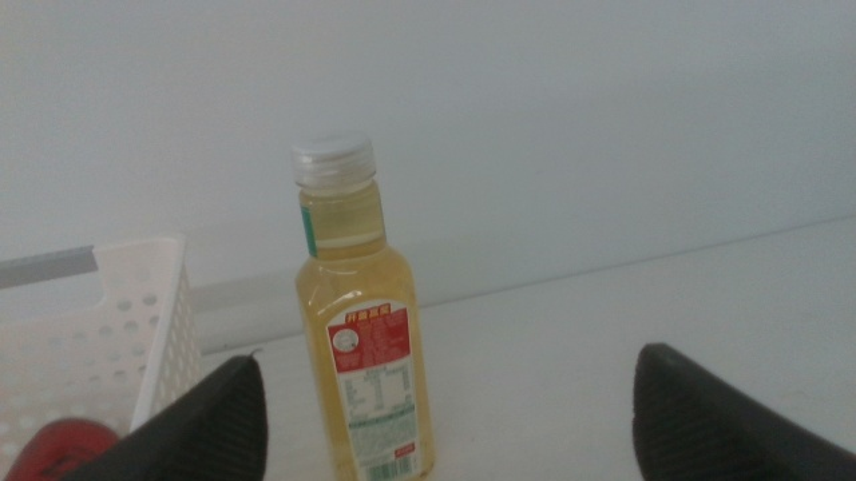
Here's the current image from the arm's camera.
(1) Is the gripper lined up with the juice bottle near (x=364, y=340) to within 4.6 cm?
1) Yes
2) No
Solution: 2
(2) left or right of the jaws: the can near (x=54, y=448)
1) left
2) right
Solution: 1
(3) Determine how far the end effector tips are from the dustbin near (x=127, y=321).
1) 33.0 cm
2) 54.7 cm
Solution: 1
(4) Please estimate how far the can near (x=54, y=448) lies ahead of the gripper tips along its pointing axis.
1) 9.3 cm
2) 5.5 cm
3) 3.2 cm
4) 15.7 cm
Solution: 4
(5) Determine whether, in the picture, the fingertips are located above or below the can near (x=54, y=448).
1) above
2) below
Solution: 1
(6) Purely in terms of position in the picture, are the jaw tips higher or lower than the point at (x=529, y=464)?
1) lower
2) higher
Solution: 2
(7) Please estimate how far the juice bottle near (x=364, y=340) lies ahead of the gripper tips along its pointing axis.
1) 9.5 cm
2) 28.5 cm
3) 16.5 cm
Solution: 3
